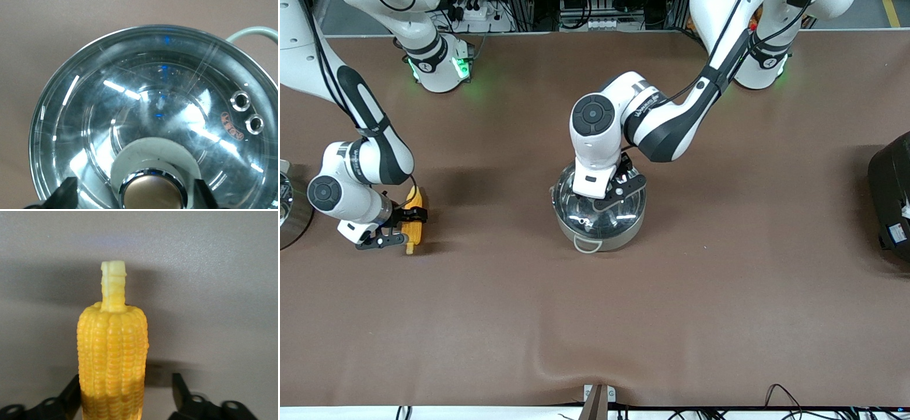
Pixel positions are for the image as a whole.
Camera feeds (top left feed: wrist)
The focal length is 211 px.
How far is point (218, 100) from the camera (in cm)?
19.8
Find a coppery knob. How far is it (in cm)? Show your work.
Pixel: (154, 199)
Edges: (121, 197), (186, 200)
Size in the image = sqrt((186 - 121)^2 + (200 - 197)^2) = 65 px
True size: about 4.5 cm
Depth = focal length * true size / size in the image = 211 * 4.5 / 65 = 14.6 cm
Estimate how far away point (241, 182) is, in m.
0.206
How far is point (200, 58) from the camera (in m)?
0.178
